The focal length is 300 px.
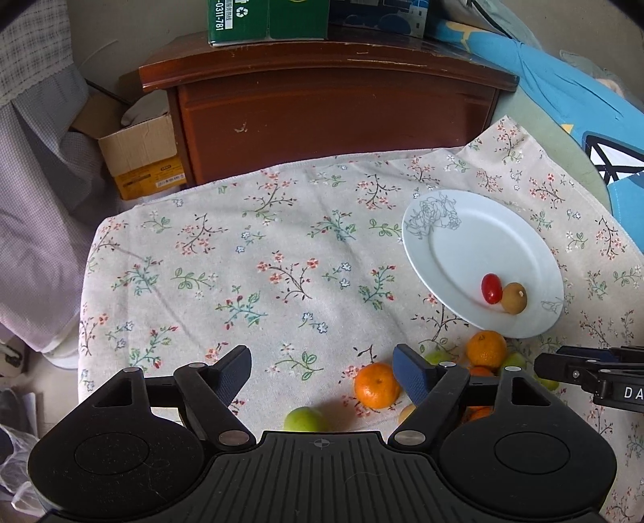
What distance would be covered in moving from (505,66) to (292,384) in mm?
522

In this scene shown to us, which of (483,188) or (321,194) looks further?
(483,188)

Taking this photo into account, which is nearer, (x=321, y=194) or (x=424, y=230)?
(x=424, y=230)

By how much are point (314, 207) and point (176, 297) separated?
6.66 inches

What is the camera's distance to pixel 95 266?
0.810 ft

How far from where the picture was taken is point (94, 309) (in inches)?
8.60

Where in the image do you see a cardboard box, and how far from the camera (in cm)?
(141, 157), 36.9 cm

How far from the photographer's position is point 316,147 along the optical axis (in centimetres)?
34.5

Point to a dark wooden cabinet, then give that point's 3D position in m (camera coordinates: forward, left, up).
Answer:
[330,100], at (0.296, -0.009, 0.199)

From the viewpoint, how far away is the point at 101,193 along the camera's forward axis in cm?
37.7

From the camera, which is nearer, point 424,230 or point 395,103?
point 424,230

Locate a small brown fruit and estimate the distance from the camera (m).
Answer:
[514,297], 0.231 m

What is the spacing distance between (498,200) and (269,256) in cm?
31.8

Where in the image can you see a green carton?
(267,17)

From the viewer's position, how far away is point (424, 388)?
100 mm

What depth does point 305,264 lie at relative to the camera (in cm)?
26.9

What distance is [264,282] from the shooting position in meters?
0.257

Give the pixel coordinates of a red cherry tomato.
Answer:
[492,288]

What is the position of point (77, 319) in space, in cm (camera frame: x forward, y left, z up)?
(40.8, 44.6, -7.6)

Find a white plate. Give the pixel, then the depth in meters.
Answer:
(475, 233), 0.311 meters

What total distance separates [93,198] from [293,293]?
38.7 cm

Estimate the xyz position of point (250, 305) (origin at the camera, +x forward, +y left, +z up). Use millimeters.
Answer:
(242, 59, -23)

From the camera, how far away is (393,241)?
297 mm
